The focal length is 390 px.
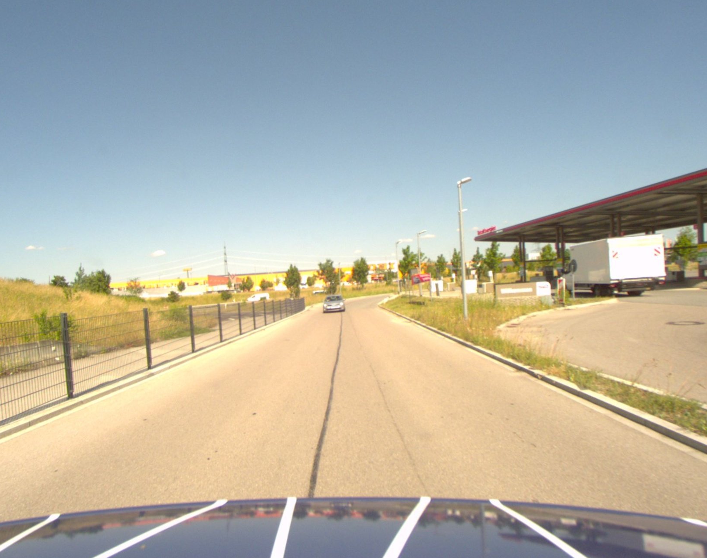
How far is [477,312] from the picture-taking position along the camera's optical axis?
17.6 metres

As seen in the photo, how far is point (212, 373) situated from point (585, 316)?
1479cm

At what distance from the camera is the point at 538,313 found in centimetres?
1816

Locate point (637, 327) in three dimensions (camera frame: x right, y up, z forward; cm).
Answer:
(857, -156, 1373)

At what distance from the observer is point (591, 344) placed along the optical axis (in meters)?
11.3

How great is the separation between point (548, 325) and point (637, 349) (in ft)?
17.7

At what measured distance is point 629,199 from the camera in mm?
28807

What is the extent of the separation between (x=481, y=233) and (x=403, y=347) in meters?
42.9

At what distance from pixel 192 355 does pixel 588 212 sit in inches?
1248

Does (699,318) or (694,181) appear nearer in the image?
(699,318)

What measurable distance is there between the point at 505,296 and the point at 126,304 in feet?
78.6

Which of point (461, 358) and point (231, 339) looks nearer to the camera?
point (461, 358)

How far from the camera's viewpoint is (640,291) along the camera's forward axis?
74.3 feet

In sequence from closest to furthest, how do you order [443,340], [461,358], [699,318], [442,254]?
[461,358]
[443,340]
[699,318]
[442,254]

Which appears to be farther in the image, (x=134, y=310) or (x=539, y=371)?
(x=134, y=310)

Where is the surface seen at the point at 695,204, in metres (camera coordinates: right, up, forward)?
(23.45, 5.08, 32.35)

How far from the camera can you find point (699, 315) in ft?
49.8

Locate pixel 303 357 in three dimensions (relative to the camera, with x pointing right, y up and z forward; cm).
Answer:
(-144, -212, 1048)

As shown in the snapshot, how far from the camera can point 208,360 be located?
10.1 metres

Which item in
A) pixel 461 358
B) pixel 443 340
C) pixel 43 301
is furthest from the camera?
pixel 43 301

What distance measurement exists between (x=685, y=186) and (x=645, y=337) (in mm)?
17864

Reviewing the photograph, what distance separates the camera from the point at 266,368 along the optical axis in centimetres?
890

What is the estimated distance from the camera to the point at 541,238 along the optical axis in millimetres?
53233
